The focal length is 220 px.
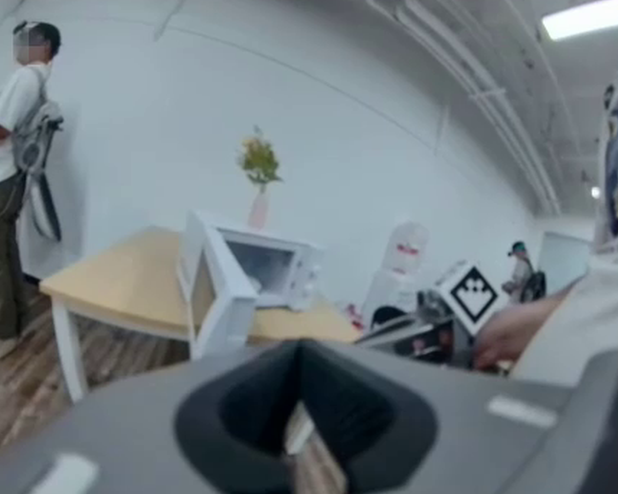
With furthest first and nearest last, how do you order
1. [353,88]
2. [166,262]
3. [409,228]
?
[409,228]
[353,88]
[166,262]

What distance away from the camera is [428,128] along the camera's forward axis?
1908 mm

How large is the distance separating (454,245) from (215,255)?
2.876m

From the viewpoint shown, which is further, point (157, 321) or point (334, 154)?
point (334, 154)

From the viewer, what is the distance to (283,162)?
4.764 feet

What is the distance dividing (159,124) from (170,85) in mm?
286

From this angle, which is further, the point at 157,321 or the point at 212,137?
the point at 212,137

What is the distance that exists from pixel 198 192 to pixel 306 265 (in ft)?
3.269

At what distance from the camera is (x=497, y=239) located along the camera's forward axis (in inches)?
117.26

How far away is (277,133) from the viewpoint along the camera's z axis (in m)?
1.391

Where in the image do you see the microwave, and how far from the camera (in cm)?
[264, 270], 83.1 cm

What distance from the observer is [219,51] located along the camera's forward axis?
1110 millimetres

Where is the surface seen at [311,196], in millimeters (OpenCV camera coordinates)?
(23, -376, 1587)

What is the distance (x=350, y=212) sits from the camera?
1.741 m

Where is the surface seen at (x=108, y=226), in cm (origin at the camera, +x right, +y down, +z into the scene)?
(-133.5, -11.5, 112.2)

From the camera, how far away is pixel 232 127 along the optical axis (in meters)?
1.277

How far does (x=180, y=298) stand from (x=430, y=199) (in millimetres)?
2315

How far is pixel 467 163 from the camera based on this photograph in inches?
89.42
